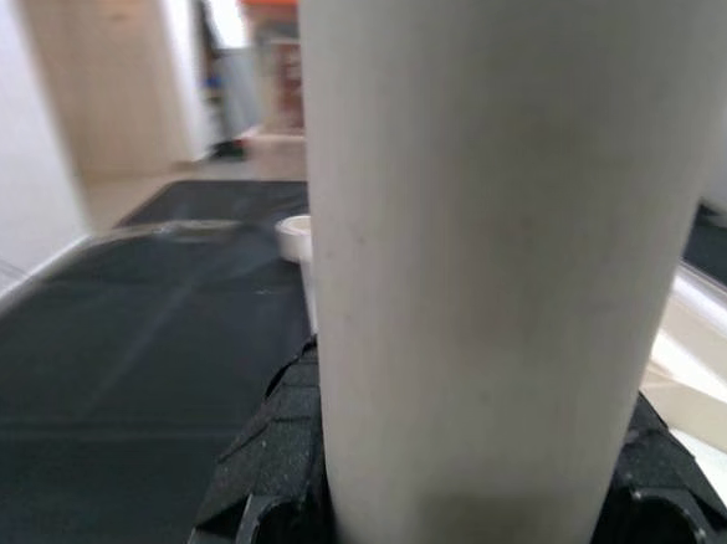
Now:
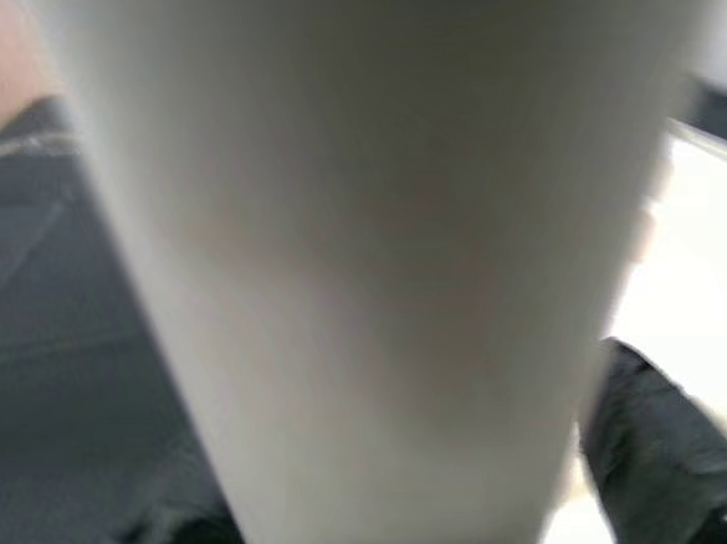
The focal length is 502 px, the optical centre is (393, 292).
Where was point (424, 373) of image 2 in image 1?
out of view
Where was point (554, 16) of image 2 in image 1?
out of view
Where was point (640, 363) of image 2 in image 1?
on the gripper
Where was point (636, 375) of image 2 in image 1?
on the gripper
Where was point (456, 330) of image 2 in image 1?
out of view
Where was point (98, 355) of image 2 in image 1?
[209, 425]
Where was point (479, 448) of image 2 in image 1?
out of view
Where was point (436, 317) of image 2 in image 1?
out of view
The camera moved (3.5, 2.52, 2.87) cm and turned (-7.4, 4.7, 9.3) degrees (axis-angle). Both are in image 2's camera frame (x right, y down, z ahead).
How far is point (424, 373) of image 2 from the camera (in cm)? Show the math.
In image 1: out of view, so can't triangulate
Depth by eye: about 5.0 cm
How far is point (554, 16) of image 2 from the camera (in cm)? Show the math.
In image 1: out of view, so can't triangulate
Depth by eye: about 4.0 cm
